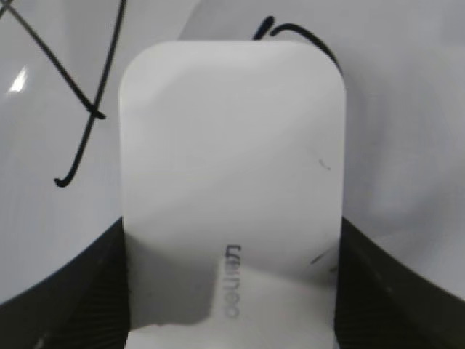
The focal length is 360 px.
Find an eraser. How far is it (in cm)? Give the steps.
Location: (232, 145)
Endpoints: (122, 194), (342, 194)
Size in the image = 342 - 122 = 220 px
Real size ≈ 6.0 cm
Distance from the camera = focal length × real size / size in the image = 360 × 6.0 / 220 = 9.8 cm
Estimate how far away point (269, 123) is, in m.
0.094
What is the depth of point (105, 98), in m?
0.138
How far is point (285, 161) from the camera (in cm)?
9.5
